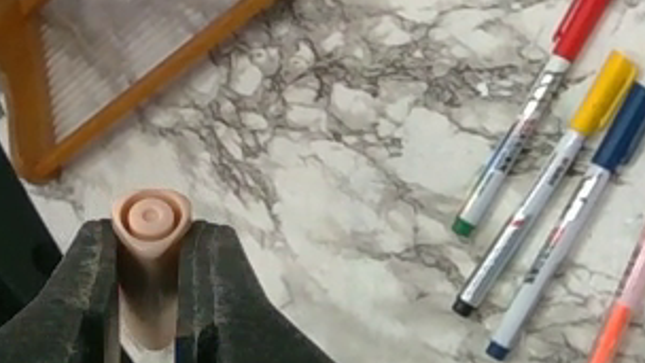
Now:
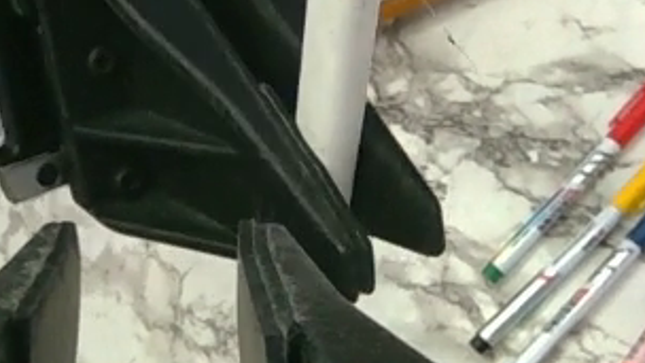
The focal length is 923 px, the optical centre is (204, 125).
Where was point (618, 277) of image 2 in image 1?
[591, 207]
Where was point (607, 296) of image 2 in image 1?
[584, 229]
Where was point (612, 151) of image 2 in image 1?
[561, 69]
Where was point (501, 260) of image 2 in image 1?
[468, 210]
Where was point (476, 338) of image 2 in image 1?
[458, 301]
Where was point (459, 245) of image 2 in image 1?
[425, 202]
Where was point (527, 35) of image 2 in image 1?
out of view
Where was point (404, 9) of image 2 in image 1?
out of view
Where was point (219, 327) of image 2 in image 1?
hidden
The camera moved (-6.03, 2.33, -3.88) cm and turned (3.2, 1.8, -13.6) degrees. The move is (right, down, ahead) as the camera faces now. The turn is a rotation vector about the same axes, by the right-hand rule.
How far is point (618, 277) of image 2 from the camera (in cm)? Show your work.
Match in image 1: (591, 207)
Lens distortion: small
Corrected for the turn = (591, 207) rotated by (-3.2, -1.8, 13.6) degrees = (525, 343)
Parallax in x = 525 - 618 = -93 px
Pixels from centre = 525 - 204 = 321 px
Depth = (focal length * move right - pixels from centre * move ahead) / parallax = (923 * (-6.03) - 321 * (-3.88)) / (-93) = (-5565.69 - (-1245.48)) / (-93) = -4320.21 / (-93) = 46.5 cm
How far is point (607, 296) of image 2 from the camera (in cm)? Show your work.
Match in image 1: (584, 229)
Lens distortion: small
Corrected for the turn = (584, 229) rotated by (-3.2, -1.8, 13.6) degrees = (514, 363)
Parallax in x = 514 - 607 = -93 px
Pixels from centre = 514 - 204 = 310 px
Depth = (focal length * move right - pixels from centre * move ahead) / parallax = (923 * (-6.03) - 310 * (-3.88)) / (-93) = (-5565.69 - (-1202.8)) / (-93) = -4362.89 / (-93) = 46.9 cm
